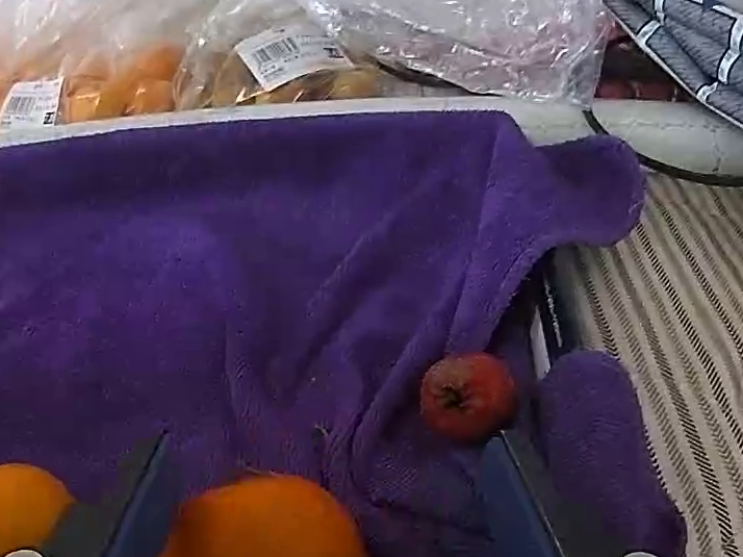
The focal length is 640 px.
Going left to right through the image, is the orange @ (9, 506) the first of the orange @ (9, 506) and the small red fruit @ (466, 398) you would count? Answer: Yes.
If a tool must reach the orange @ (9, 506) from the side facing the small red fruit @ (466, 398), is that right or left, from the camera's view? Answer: Right.
